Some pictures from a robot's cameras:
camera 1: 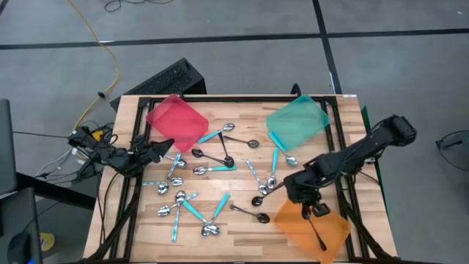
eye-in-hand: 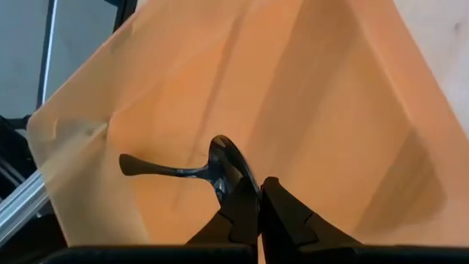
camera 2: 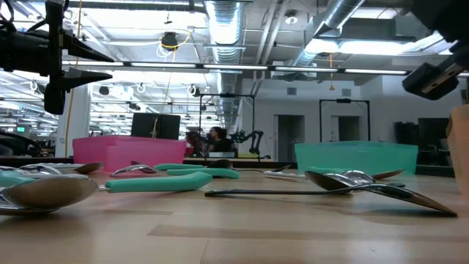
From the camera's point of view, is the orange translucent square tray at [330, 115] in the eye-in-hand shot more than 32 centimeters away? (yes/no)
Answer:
No.
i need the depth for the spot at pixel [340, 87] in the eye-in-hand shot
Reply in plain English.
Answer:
Maybe 17.3 centimeters.
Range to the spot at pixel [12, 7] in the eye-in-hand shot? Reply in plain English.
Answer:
About 171.1 centimeters from the camera.
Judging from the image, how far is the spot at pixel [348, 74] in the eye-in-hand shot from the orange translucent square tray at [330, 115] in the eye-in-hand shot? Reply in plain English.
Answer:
Roughly 2.7 centimeters.
